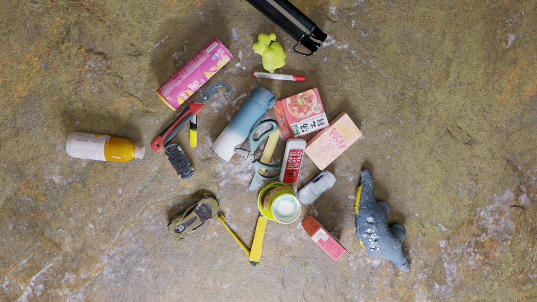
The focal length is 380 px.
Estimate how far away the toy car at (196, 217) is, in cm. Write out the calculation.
Edge pixels: (169, 234), (217, 200)
True size ≈ 16.3 cm
Size in the image = √((217 - 169)² + (234 - 200)²) = 59 px
Distance from the camera = focal length · true size / size in the image = 380 · 16.3 / 59 = 105.0 cm
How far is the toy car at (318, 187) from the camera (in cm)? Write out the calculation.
Edge pixels: (300, 200), (332, 173)
True size ≈ 12.2 cm
Size in the image = √((332 - 300)² + (200 - 173)²) = 42 px
Distance from the camera = focal length · true size / size in the image = 380 · 12.2 / 42 = 110.4 cm
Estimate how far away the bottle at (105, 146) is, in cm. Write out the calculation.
Edge pixels: (65, 143), (144, 151)
True size ≈ 20.7 cm
Size in the image = √((144 - 65)² + (151 - 143)²) = 79 px
Distance from the camera = focal length · true size / size in the image = 380 · 20.7 / 79 = 99.6 cm
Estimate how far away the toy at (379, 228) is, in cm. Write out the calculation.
Edge pixels: (358, 186), (409, 271)
True size ≈ 28.9 cm
Size in the image = √((409 - 358)² + (271 - 186)²) = 99 px
Distance from the camera = focal length · true size / size in the image = 380 · 28.9 / 99 = 110.9 cm
